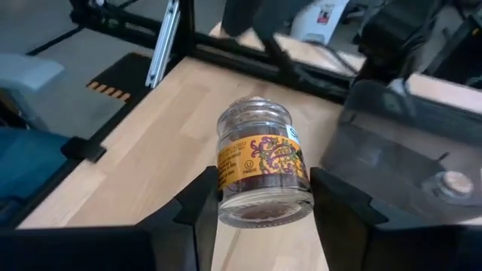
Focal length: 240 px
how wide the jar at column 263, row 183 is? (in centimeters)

roughly 3.7 cm

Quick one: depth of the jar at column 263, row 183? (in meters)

roughly 0.091 m

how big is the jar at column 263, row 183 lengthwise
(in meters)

roughly 0.061 m

